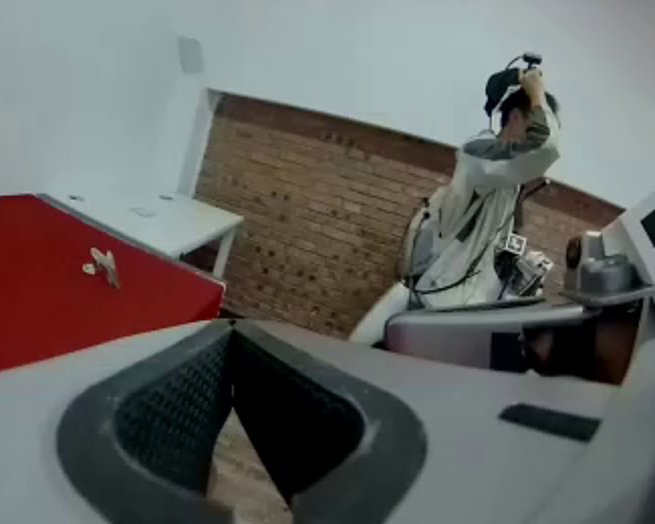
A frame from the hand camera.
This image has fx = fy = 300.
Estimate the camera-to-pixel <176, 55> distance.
about 126.3 cm

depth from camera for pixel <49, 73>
about 59.6 cm

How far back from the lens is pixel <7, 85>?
about 46.8 cm

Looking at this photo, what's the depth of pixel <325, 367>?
about 8.5 cm

